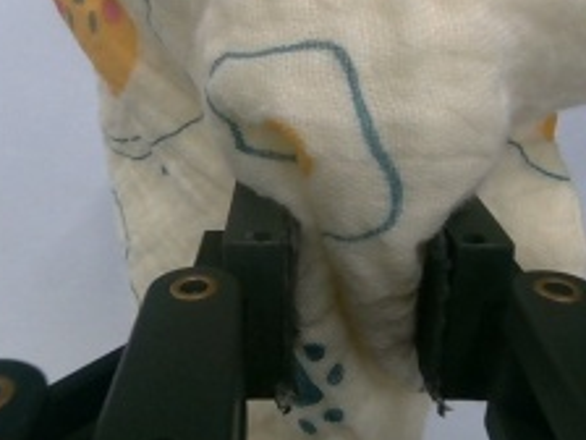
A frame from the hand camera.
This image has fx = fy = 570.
<question>which is deeper the cream printed cloth seen at x=367, y=74 or pixel x=11, y=333
Answer in a sentence.</question>
<answer>The farther one is pixel x=11, y=333.</answer>
<question>Which lies at a shorter distance from the camera: pixel x=498, y=187 or the crumpled cream muslin cloth seen at x=406, y=74? Answer in a sentence.</question>
<answer>The crumpled cream muslin cloth seen at x=406, y=74 is nearer.</answer>
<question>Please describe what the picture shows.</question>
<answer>The picture shows a dark gripper holding a cream cloth printed with blue and orange designs in front of a plain pale background.</answer>
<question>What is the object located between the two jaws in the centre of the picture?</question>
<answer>It is a piece of fabric.</answer>
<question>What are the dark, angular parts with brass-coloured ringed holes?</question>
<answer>They are the parts of a gripper.</answer>
